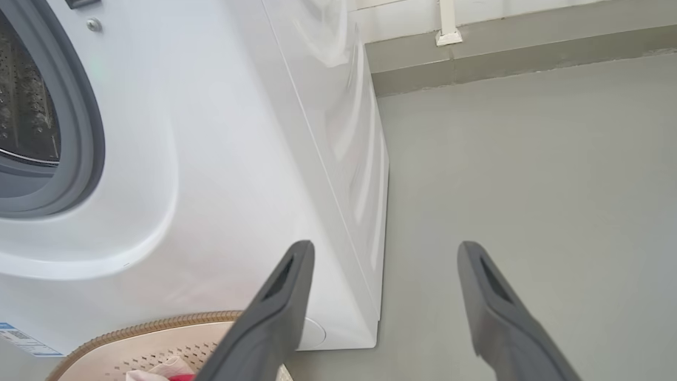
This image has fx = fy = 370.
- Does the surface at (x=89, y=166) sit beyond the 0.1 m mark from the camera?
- yes
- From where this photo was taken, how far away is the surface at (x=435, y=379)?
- Close to 41.5 cm.
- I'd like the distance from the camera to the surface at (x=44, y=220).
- Around 37.1 cm.
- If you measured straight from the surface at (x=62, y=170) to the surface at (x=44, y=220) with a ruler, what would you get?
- About 9.2 cm.
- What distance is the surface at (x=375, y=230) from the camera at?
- Close to 51.7 cm.
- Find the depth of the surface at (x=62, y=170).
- 31.4 cm, roughly.
